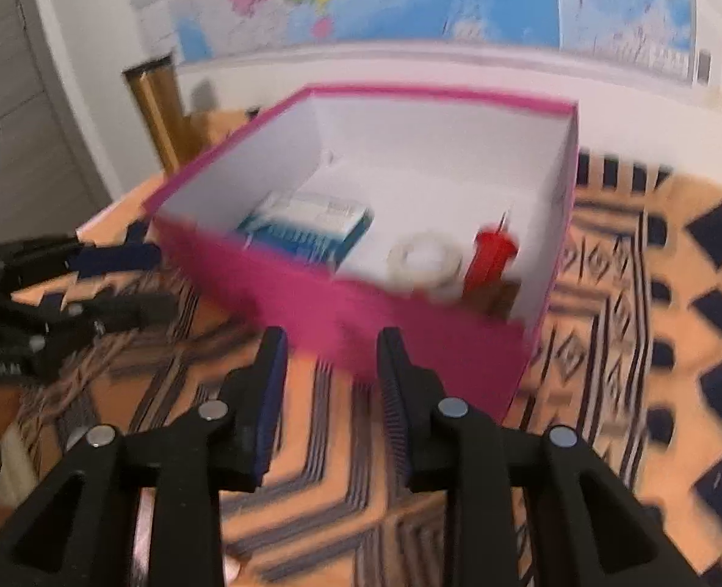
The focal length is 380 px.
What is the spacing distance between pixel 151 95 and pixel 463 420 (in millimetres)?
574

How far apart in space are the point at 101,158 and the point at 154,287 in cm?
127.2

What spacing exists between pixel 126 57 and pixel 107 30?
0.12 meters

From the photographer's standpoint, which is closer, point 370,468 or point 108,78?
point 370,468

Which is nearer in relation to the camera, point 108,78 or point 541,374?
point 541,374

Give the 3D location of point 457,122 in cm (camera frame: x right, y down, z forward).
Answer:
(9.4, -15.8, 31.9)

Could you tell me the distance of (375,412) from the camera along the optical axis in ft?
0.76

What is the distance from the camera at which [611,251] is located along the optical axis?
28.1 cm

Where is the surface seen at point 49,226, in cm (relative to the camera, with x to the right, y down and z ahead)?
(-120.7, -21.8, 107.6)

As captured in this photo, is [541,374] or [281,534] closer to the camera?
[281,534]

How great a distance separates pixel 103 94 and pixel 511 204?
1.20 meters

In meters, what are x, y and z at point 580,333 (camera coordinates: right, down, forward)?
(0.159, 0.033, 0.238)

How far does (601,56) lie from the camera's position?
22.8cm

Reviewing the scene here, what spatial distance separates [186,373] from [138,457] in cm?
22.7

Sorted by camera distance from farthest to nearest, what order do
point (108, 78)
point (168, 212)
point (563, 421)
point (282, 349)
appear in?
point (108, 78), point (168, 212), point (563, 421), point (282, 349)

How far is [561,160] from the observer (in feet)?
0.94

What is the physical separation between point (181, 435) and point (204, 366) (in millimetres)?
223

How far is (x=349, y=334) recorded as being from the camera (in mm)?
201

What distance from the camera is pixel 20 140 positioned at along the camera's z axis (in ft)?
2.78

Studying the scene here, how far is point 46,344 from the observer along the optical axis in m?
0.11

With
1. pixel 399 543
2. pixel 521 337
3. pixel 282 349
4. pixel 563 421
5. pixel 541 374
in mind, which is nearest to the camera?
pixel 282 349

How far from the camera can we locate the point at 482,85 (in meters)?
0.32

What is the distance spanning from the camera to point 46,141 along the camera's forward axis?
0.94 meters
